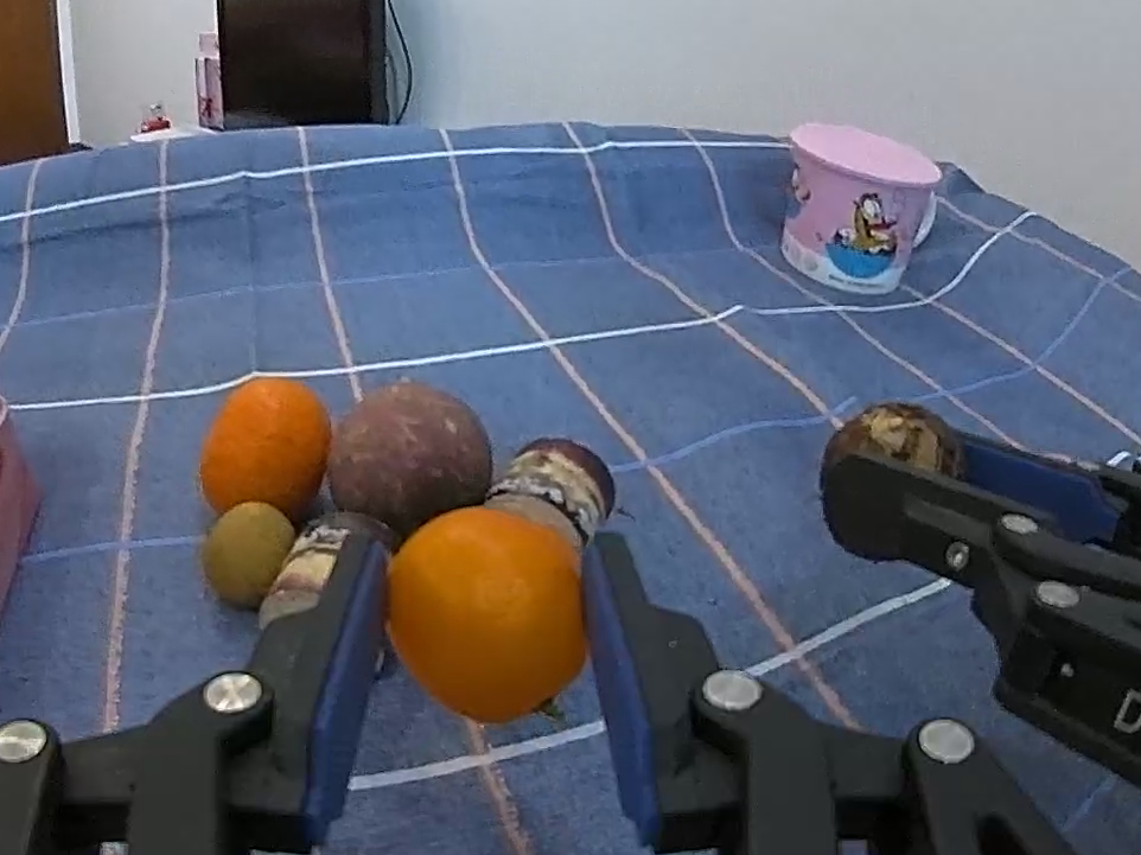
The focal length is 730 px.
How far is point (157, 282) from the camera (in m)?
0.361
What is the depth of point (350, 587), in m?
0.101
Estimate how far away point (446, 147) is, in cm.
43.2
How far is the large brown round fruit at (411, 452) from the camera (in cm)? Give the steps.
Real size ≈ 4.4 cm
Edges: (331, 488), (480, 423)
Size in the image = sqrt((480 - 331)^2 + (488 - 423)^2) = 163 px
Distance = focal length * real size / size in the image = 730 * 4.4 / 163 = 19.7 cm
